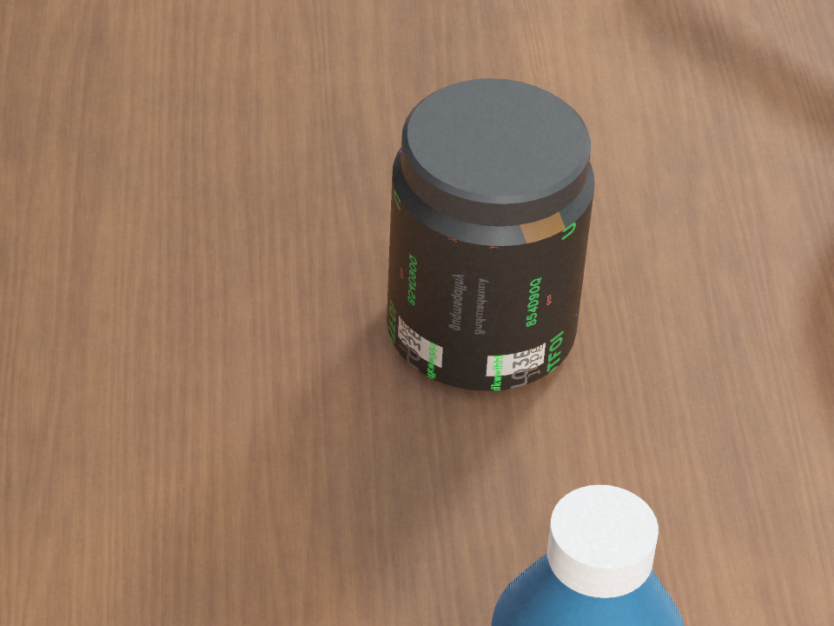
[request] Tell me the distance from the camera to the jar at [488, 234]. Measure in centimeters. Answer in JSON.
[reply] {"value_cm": 82.0}
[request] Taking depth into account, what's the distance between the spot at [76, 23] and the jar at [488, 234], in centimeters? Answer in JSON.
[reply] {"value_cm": 30.1}
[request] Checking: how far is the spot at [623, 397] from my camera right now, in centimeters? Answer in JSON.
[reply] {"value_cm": 88.3}
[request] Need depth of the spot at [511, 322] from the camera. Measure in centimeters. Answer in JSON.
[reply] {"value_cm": 84.9}
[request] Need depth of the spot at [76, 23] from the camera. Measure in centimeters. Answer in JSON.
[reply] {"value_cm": 103.5}
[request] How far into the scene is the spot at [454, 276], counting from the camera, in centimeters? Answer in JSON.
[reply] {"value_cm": 83.5}
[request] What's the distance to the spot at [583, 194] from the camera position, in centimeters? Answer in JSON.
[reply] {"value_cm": 83.7}
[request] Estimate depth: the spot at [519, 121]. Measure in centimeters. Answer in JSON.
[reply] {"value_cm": 83.9}
